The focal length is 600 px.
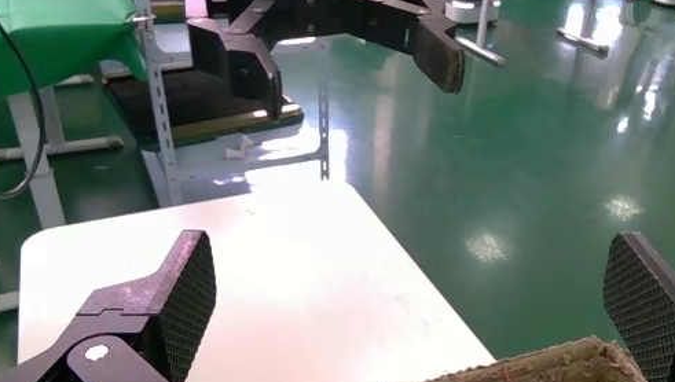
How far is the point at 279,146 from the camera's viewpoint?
191.2cm

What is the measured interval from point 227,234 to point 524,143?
2.121 m

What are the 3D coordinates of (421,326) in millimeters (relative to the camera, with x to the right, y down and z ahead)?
(123, 198, 863)

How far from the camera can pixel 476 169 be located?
2.620 metres

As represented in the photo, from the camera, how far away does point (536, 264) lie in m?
2.060

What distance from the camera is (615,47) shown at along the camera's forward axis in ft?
13.500

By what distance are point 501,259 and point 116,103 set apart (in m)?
1.408

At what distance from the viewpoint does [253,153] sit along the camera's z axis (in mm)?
1866

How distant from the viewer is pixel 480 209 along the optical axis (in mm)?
2362

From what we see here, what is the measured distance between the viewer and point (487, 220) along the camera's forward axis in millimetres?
2286

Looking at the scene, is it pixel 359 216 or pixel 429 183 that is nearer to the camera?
pixel 359 216

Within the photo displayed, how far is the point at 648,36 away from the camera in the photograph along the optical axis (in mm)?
4342

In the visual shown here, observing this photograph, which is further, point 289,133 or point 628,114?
point 628,114

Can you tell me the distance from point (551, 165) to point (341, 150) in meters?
0.951

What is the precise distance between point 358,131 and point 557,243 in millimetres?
1166

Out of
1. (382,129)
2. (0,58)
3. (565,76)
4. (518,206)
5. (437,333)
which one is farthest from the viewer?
(565,76)

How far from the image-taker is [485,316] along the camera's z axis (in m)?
1.838

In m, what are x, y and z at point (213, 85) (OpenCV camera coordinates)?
(-0.433, -0.370, 2.159)

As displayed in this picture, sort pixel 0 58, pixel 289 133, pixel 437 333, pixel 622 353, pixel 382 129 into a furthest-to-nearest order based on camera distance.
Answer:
pixel 382 129
pixel 289 133
pixel 0 58
pixel 437 333
pixel 622 353

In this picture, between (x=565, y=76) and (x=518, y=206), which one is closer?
(x=518, y=206)

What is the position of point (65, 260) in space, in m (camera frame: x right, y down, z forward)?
(-0.432, 0.111, 0.973)

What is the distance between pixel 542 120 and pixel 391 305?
2.435 m

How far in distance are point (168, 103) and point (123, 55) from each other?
23.05 inches
